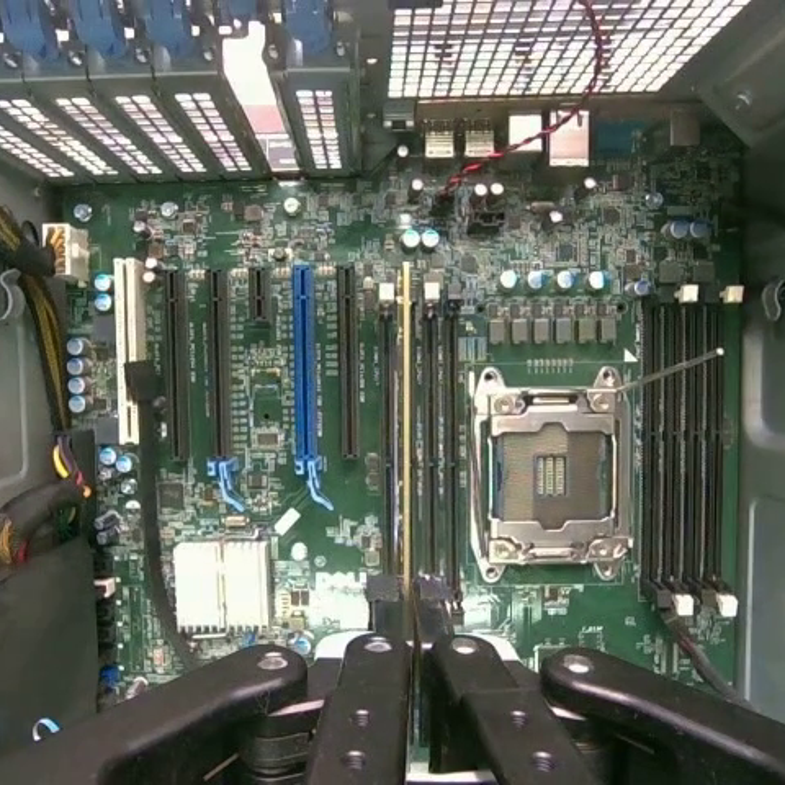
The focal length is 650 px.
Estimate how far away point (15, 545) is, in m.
0.24
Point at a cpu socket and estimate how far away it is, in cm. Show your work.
Location: (550, 457)
Endpoints: (549, 389), (551, 564)
Apparent span = sqrt((551 - 549)**2 + (564 - 389)**2) = 175 px
Physical span ~ 8.3 cm
Distance = focal length * physical span / apparent span = 650 * 8.3 / 175 = 30.8 cm
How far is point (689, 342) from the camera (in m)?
0.30
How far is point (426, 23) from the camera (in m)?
0.21
